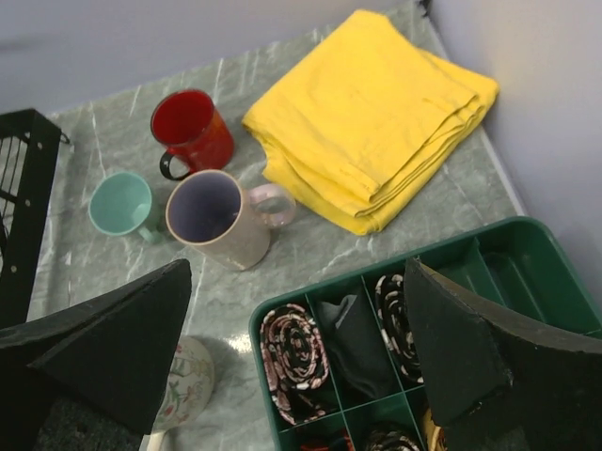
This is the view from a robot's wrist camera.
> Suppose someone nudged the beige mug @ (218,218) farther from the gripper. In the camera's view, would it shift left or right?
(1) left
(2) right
(1) left
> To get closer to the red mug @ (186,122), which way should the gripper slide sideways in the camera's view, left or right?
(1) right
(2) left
(2) left
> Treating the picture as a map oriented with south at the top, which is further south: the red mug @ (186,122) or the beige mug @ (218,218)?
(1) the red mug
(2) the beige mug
(1) the red mug
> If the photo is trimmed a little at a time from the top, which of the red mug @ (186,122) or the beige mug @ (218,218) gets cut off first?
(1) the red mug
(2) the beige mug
(1) the red mug
